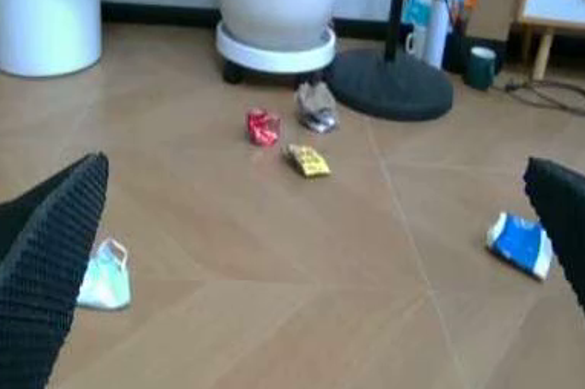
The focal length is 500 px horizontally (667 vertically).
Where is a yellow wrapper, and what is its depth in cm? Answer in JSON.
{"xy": [303, 156], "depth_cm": 120.6}
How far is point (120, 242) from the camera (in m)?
0.95
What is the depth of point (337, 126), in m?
1.38
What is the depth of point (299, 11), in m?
1.46
